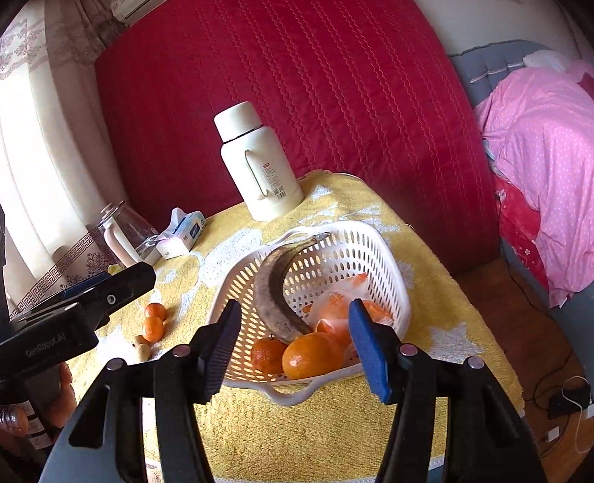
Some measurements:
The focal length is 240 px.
**So how far away from us is the point at 219,257 in this picture?**
0.431 m or so.

**What's the distance to the point at 327,219 from the camera position?**
Close to 0.404 m.

**I want the one farther from the camera, the point at 432,142 or the point at 219,329.**
That's the point at 432,142.

**Guess how far the point at 156,119 is from the lens.**
Estimated at 0.916 m.

**Looking at this photo, what's the depth of the point at 325,133?**
Around 0.890 m.

**For this image, determine the depth of the point at 240,89.**
Looks like 0.858 m.

